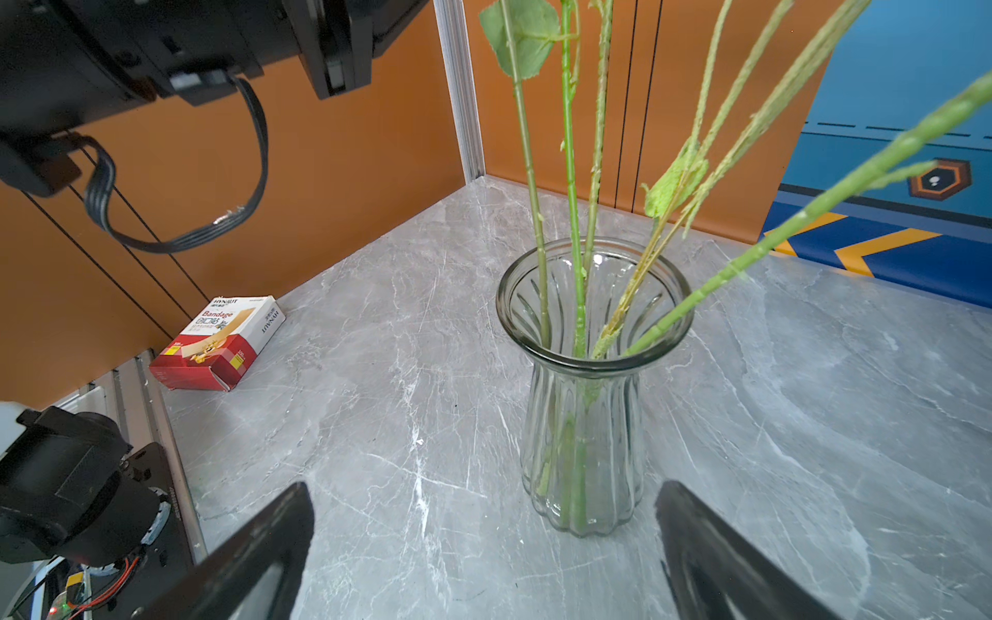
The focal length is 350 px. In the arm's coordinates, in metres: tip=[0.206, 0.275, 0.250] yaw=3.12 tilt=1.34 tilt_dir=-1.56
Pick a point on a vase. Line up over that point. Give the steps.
Vase: at (584, 442)
Going straight down, the gripper lands: below the image
Gap right in the image ≈ 0.047 m
Gap up in the image ≈ 0.073 m
Image right, in the arm's axes = (cos(yaw), sin(yaw)) = (cos(3.12), sin(3.12)) = (-1.000, 0.022)
Image up, in the arm's axes = (-sin(yaw), cos(yaw)) = (-0.022, -1.000)
Move = gap right × image right + gap up × image up = 0.047 × (-1.000, 0.022) + 0.073 × (-0.022, -1.000) = (-0.049, -0.072) m
New position = tip + move = (0.206, 0.275) + (-0.049, -0.072) = (0.157, 0.203) m
Length of the move = √((-0.049)² + (-0.072)²) = 0.087 m
Already lined up (within 0.02 m)? 0.087 ≥ 0.02, so no
